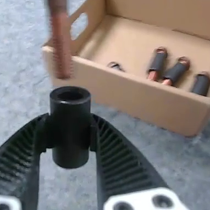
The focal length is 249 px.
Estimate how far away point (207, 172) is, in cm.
24.3
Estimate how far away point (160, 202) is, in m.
0.082
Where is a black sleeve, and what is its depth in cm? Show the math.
Pixel: (70, 140)
Edges: (68, 86), (68, 168)
Size in pixels = 168 - 86 = 82 px
Actual size ≈ 4.3 cm
Depth = focal length · actual size / size in pixels = 249 · 4.3 / 82 = 13.1 cm
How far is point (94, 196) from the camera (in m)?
0.238
